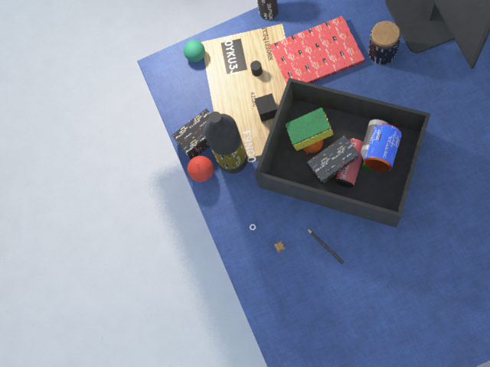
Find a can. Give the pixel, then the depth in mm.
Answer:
(383,147), 1675 mm

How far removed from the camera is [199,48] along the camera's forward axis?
1953 millimetres

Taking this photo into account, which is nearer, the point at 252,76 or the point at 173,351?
the point at 252,76

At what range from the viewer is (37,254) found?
2.52 metres

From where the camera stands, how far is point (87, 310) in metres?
2.43

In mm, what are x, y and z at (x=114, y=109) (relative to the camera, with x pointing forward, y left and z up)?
(2673, 539, 305)

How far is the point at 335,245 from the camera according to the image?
177.9 cm

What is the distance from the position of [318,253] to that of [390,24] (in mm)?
680

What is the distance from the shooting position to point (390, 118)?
182.8 centimetres

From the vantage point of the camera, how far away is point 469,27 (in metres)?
1.65

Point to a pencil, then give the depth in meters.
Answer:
[325, 246], 1.772 meters

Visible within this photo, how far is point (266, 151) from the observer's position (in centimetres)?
175.9

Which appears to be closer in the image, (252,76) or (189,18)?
(252,76)

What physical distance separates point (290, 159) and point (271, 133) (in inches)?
5.13

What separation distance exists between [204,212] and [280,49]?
551mm

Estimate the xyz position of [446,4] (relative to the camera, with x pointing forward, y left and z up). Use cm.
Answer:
(174.3, -54.4, 48.2)

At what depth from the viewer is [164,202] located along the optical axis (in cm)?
252.0

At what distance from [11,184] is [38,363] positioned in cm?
72.6

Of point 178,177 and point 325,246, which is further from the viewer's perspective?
point 178,177
